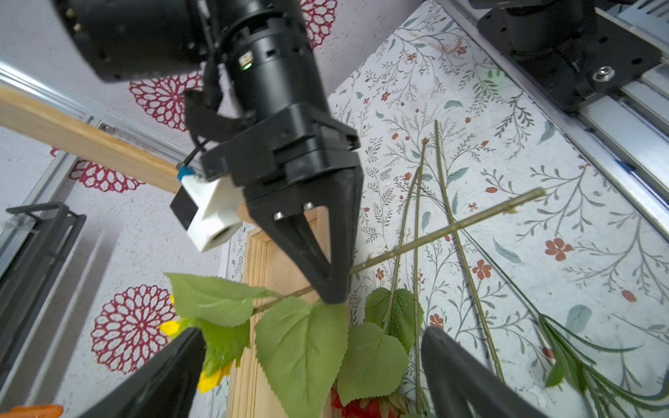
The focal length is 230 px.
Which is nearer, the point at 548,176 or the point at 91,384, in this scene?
the point at 548,176

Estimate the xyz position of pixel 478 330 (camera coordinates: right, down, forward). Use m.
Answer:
(0.164, 0.118, 0.239)

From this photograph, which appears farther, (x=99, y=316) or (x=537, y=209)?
(x=99, y=316)

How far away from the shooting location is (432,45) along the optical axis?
16.45 inches

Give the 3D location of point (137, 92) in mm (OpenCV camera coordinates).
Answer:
(-468, -280, 607)

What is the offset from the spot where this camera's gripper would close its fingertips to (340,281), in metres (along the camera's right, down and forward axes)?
(0.013, -0.009, 0.044)

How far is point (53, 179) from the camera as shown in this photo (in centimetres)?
49.5

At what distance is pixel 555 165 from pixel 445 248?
0.439 ft

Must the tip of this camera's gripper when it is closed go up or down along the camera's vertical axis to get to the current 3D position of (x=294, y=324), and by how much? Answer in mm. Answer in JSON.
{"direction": "down", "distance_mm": 23}

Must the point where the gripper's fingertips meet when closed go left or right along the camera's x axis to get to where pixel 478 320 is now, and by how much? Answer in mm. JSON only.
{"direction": "right", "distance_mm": 166}

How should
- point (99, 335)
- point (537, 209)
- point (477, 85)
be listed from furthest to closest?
1. point (99, 335)
2. point (477, 85)
3. point (537, 209)

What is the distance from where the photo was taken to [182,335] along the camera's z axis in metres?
0.089

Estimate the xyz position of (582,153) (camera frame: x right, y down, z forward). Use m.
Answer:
(0.265, -0.050, 0.235)

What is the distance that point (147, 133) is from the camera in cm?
68.0

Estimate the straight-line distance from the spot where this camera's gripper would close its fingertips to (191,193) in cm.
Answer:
12.3

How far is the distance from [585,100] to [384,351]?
32.0cm

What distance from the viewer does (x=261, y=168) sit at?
0.115 metres

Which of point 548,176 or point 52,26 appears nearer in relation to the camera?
point 548,176

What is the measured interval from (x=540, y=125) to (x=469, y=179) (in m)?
0.087

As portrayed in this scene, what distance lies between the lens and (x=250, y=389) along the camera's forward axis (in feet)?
1.409

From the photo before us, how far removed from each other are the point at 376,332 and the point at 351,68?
0.567 m

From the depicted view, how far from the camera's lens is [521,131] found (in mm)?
275

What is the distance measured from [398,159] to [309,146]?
12.17 inches

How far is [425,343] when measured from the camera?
3.72 inches

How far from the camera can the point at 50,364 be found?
0.413m

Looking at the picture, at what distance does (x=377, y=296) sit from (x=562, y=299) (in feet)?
0.564

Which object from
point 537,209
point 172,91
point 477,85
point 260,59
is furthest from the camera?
point 172,91
